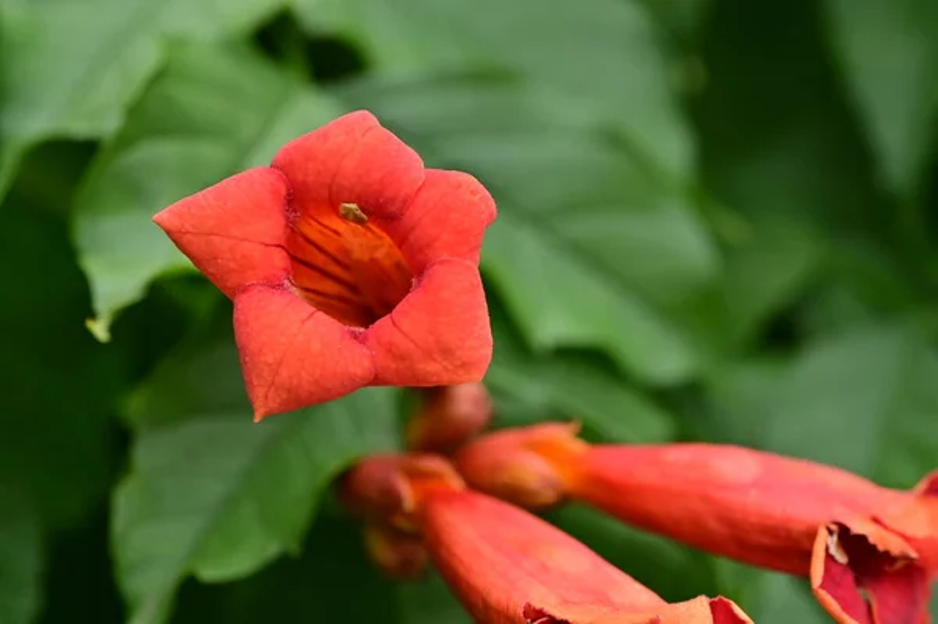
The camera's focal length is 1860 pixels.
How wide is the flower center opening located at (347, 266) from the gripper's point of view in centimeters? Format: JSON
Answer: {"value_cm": 1.7}
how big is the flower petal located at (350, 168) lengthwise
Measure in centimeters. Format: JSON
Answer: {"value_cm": 1.9}
